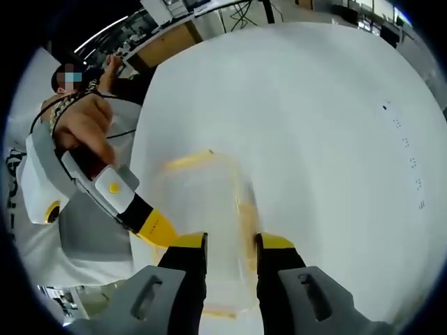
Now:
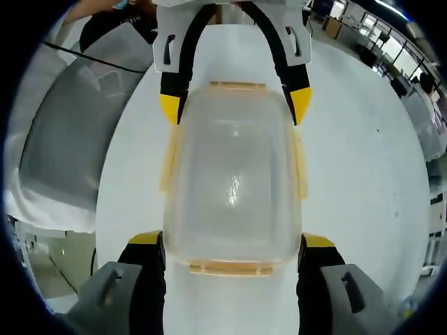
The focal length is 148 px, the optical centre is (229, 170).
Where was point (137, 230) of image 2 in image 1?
hidden
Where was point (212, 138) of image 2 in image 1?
[201, 192]
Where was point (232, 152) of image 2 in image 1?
[221, 202]
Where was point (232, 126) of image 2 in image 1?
[215, 176]
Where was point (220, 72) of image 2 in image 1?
[195, 113]
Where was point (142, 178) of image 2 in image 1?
hidden
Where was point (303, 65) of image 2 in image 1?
moved
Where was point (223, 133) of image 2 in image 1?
[208, 185]
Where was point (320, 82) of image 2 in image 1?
[303, 76]
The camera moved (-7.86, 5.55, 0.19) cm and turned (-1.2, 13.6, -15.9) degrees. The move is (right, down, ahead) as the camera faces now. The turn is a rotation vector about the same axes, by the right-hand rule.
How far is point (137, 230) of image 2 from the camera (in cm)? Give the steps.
In image 1: hidden, so can't triangulate
Depth by eye ≈ 16.6 cm
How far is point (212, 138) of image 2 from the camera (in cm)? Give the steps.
In image 1: (201, 192)
Lens distortion: small
With the camera's turn undone = (201, 192) rotated by (1.2, -13.6, 15.9) degrees = (158, 176)
Shift in x = 158 − 212 = -54 px
Pixels from centre = 158 − 229 = -71 px
Depth = (focal length × move right − pixels from centre × move ahead) / shift = (148 × (-7.86) − (-71) × 0.19) / (-54) = (-1163.28 − (-13.49)) / (-54) = -1149.79 / (-54) = 21.3 cm
